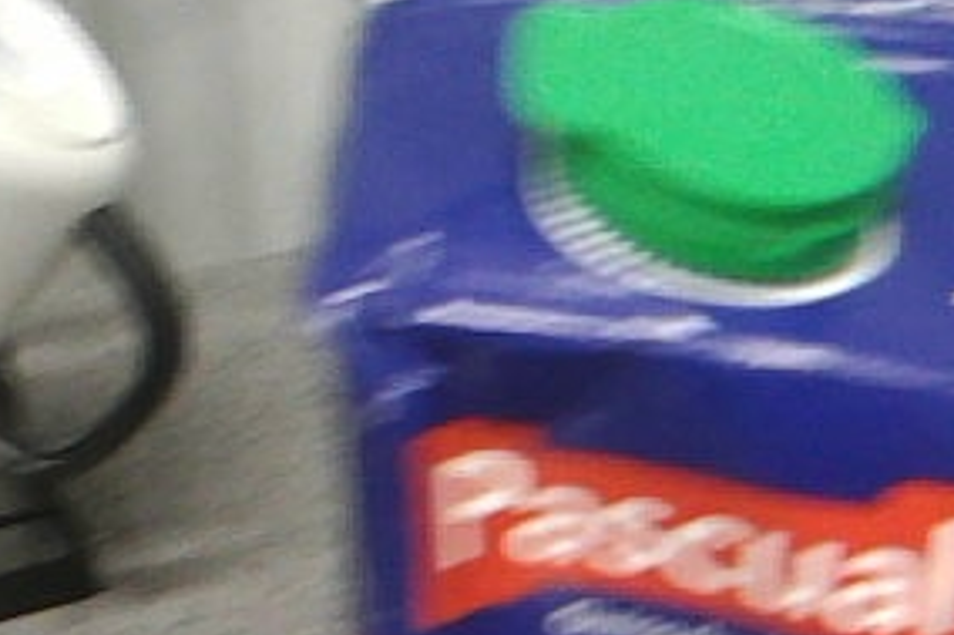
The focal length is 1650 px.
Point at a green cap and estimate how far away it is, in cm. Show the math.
Position in the image: (737, 139)
Endpoints: (506, 71), (895, 188)
Size in the image = sqrt((895 - 506)**2 + (188 - 71)**2) = 406 px
Real size ~ 3.2 cm
Distance from the camera = focal length * real size / size in the image = 1650 * 3.2 / 406 = 13.0 cm
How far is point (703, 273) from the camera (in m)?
0.122
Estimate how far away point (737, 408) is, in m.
0.121
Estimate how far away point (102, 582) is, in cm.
41.6
